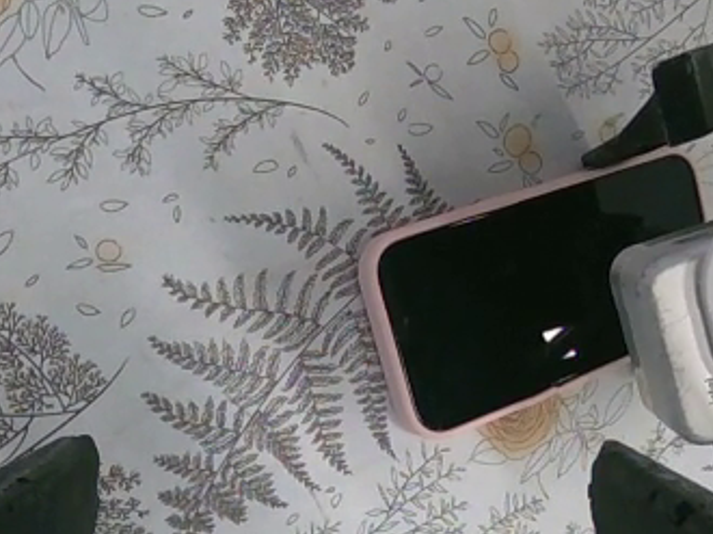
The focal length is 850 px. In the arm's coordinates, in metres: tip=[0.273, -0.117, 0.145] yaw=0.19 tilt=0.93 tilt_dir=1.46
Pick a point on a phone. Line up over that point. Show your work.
Phone: at (487, 295)
Spot straight below the gripper: (185, 410)
Gap right in the image ≈ 0.104 m
Gap up in the image ≈ 0.041 m
Image right, in the arm's axes = (cos(yaw), sin(yaw)) = (cos(0.19), sin(0.19)) = (0.982, 0.189)
Image up, in the arm's axes = (-sin(yaw), cos(yaw)) = (-0.189, 0.982)
Move = gap right * image right + gap up * image up = 0.104 * (0.982, 0.189) + 0.041 * (-0.189, 0.982) = (0.094, 0.060) m
New position = tip + move = (0.273, -0.117) + (0.094, 0.060) = (0.367, -0.057) m
Length of the move = sqrt(0.094^2 + 0.060^2) = 0.112 m
Lined up already (within 0.02 m)? 0.112 >= 0.02, so no
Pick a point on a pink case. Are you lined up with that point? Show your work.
Pink case: at (396, 377)
Spot straight below the gripper: (185, 410)
Gap right in the image ≈ 0.071 m
Gap up in the image ≈ 0.012 m
Image right, in the arm's axes = (cos(yaw), sin(yaw)) = (cos(0.19), sin(0.19)) = (0.982, 0.189)
Image up, in the arm's axes = (-sin(yaw), cos(yaw)) = (-0.189, 0.982)
Move = gap right * image right + gap up * image up = 0.071 * (0.982, 0.189) + 0.012 * (-0.189, 0.982) = (0.067, 0.025) m
New position = tip + move = (0.273, -0.117) + (0.067, 0.025) = (0.340, -0.092) m
Length of the move = sqrt(0.067^2 + 0.025^2) = 0.072 m
Lined up (within 0.02 m)? 0.072 >= 0.02, so no
